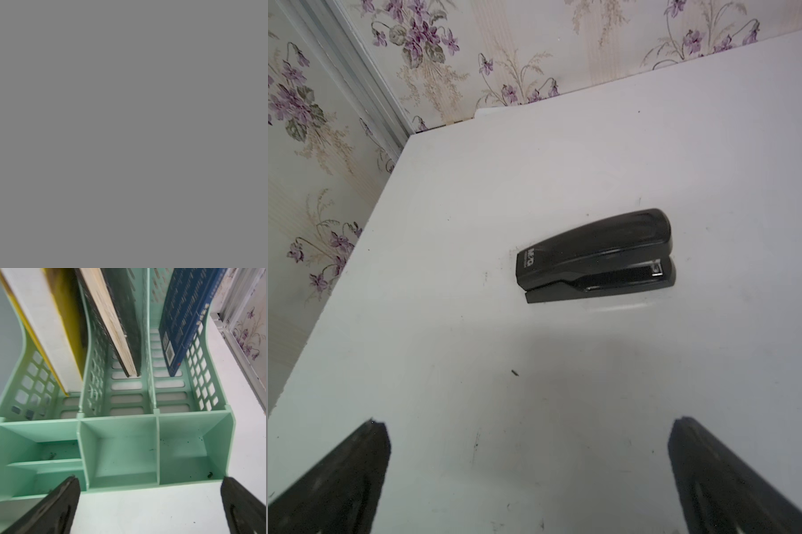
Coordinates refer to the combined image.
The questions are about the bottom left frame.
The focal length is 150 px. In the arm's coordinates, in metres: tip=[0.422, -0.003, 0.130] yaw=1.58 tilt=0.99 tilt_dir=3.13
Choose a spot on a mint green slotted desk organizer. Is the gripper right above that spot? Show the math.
Mint green slotted desk organizer: pixel (122, 452)
Where the gripper would land: (143, 489)
Gap right in the picture ≈ -0.030 m
Gap up in the picture ≈ 0.039 m
Picture right, in the arm's axes = (cos(yaw), sin(yaw)) = (cos(1.58), sin(1.58)) = (-0.009, 1.000)
Picture up, in the arm's axes = (-sin(yaw), cos(yaw)) = (-1.000, -0.009)
Move = gap right × picture right + gap up × picture up = -0.030 × (-0.009, 1.000) + 0.039 × (-1.000, -0.009) = (-0.039, -0.030) m
New position = tip + move = (0.422, -0.003) + (-0.039, -0.030) = (0.383, -0.033) m
Distance to move = √((-0.039)² + (-0.030)²) = 0.049 m
Lined up (within 0.02 m)? 0.049 ≥ 0.02, so no
